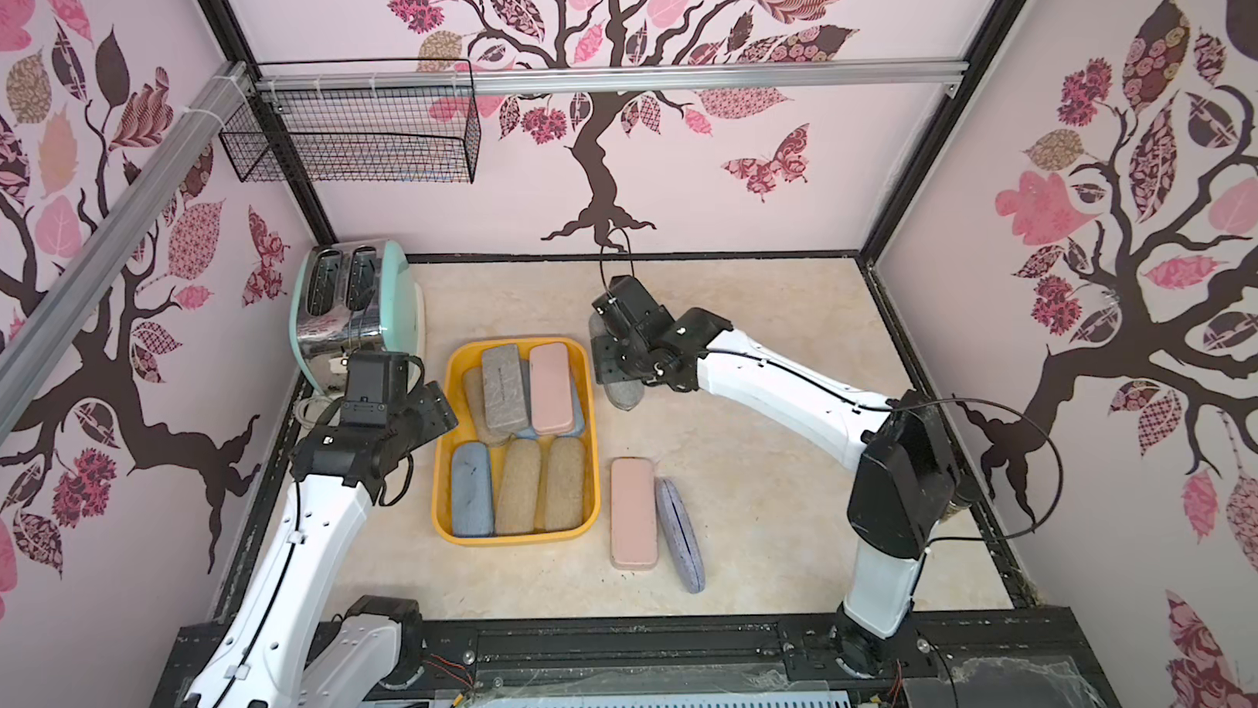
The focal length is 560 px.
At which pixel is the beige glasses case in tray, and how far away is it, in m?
(562, 485), 0.868 m
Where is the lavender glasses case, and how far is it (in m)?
(676, 522), 0.812 m
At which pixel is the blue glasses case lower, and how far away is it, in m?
(527, 433), 0.927 m
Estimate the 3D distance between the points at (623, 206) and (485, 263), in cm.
32.7
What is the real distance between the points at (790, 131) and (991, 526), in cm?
76.1
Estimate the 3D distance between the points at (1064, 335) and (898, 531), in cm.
53.1
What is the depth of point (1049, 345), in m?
0.814
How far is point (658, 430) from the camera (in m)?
0.973
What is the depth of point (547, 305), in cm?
115.7
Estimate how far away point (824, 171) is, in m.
1.148
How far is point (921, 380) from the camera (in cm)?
109.6
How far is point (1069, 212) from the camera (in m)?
0.777
